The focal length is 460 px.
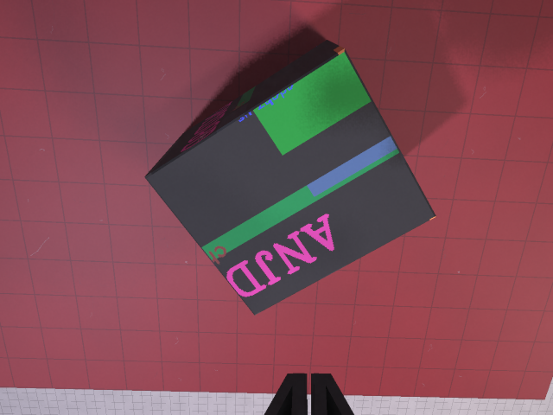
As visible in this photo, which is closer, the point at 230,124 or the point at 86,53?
the point at 230,124

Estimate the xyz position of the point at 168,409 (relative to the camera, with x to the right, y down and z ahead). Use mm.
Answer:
(-316, 590, 1351)

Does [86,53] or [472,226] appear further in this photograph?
[472,226]

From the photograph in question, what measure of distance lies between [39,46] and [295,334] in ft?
0.726

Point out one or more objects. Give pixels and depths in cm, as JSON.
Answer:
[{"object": "box", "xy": [291, 180], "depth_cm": 18.1}]

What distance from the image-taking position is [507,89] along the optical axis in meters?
0.239

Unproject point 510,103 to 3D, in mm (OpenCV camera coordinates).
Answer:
(127, -57, 242)

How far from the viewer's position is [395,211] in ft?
0.607

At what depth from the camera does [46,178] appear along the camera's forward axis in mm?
263

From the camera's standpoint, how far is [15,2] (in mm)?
228

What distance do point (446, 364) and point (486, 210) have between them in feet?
0.380

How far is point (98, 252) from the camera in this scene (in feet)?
0.919

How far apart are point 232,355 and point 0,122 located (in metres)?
0.195

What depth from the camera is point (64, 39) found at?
0.234 m

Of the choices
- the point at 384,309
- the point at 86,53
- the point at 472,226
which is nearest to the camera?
the point at 86,53

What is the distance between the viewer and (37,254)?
0.924ft

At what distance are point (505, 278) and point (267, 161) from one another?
0.193 metres

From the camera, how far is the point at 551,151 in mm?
251
